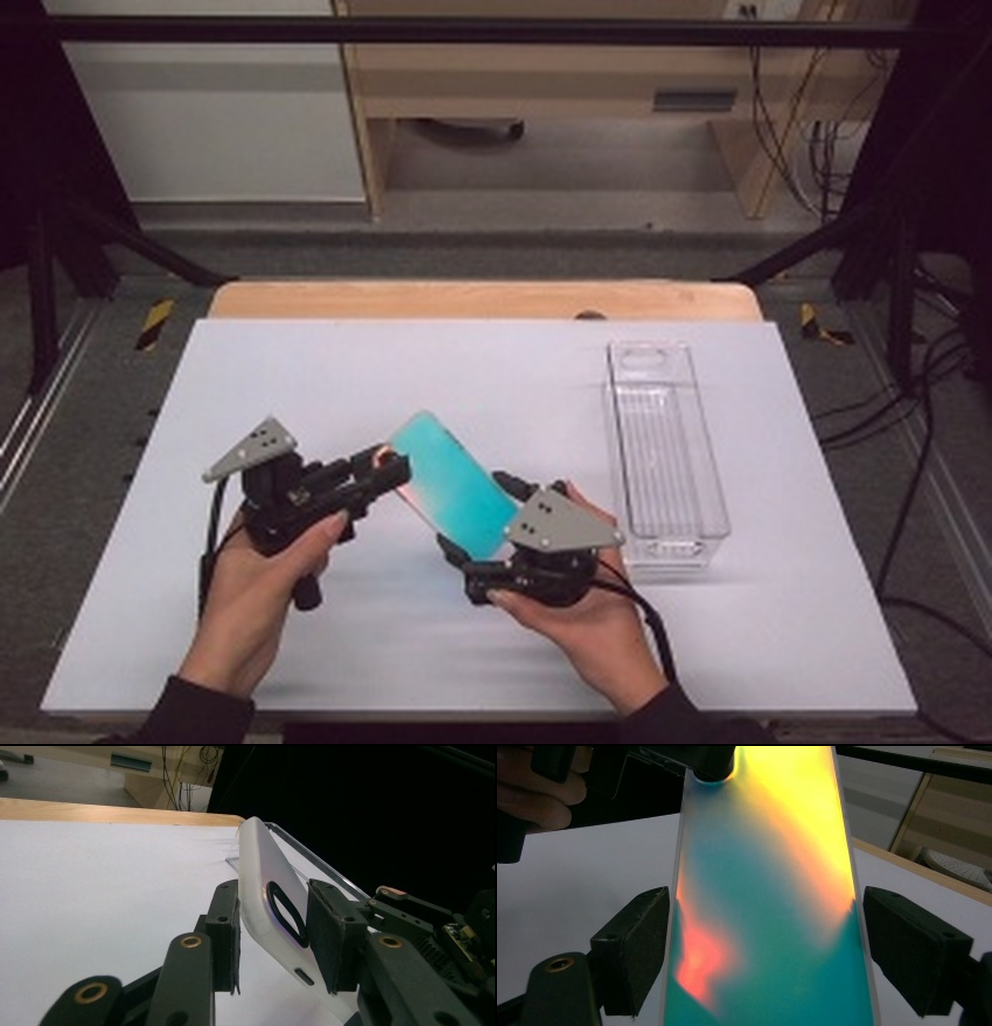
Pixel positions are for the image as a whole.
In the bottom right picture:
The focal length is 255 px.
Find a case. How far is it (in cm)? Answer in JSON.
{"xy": [760, 921], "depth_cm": 8.4}
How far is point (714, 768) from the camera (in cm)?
11.3
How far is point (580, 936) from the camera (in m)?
0.218
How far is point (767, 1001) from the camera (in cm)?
7.4
